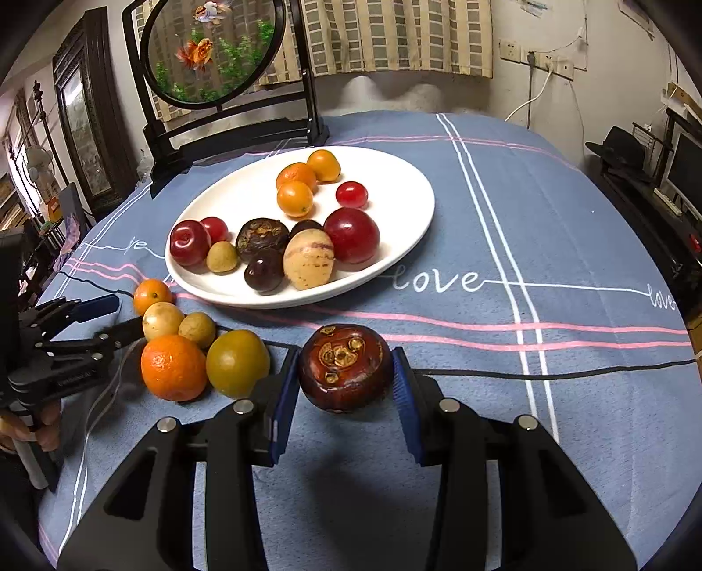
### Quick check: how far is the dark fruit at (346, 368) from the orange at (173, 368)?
10.1 centimetres

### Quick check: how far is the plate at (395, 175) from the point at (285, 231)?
13.3 centimetres

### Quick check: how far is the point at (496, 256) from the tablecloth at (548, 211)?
10.7 centimetres

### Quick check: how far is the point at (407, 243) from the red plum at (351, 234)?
3.7 centimetres

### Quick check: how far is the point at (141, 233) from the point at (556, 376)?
48.9 centimetres

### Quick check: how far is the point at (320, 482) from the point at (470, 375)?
9.8 centimetres

